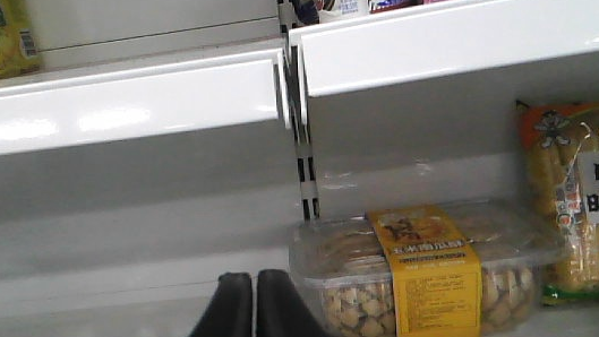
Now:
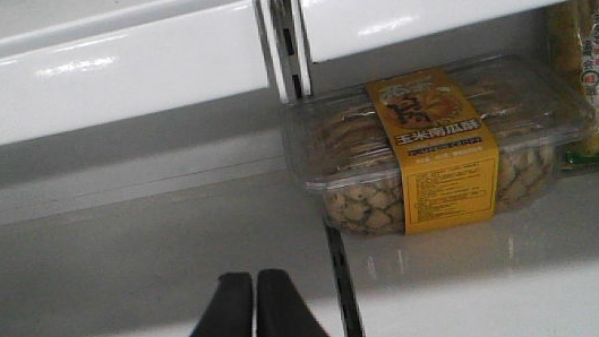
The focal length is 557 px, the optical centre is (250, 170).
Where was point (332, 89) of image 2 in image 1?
[337, 215]
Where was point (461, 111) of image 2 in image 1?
[448, 233]
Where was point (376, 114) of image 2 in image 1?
[374, 233]
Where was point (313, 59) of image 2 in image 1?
[310, 96]
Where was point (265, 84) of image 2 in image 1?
[276, 117]
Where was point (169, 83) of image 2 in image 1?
[207, 111]
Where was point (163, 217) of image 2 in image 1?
[168, 318]
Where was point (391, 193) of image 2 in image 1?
[384, 302]
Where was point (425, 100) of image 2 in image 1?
[417, 224]
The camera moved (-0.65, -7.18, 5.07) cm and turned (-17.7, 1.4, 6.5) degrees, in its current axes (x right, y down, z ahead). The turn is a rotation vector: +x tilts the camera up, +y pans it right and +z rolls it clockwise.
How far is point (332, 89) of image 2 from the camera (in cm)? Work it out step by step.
In image 1: (337, 215)
Lens distortion: small
Corrected for the turn = (337, 215) rotated by (17.7, -1.4, -6.5) degrees = (320, 31)
Parallax in y = 31 - 89 = -58 px
Pixels from centre = 31 - 170 = -139 px
Depth = (focal length * move down - pixels from centre * move ahead) / parallax = (557 * (-7.18) - (-139) * 5.07) / (-58) = (-3999.26 - (-704.73)) / (-58) = -3294.53 / (-58) = 56.8 cm
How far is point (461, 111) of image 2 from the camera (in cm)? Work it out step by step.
In image 1: (448, 233)
Lens distortion: small
Corrected for the turn = (448, 233) rotated by (17.7, -1.4, -6.5) degrees = (432, 37)
Parallax in y = 37 - 111 = -74 px
Pixels from centre = 37 - 170 = -133 px
Depth = (focal length * move down - pixels from centre * move ahead) / parallax = (557 * (-7.18) - (-133) * 5.07) / (-74) = (-3999.26 - (-674.31)) / (-74) = -3324.95 / (-74) = 44.9 cm
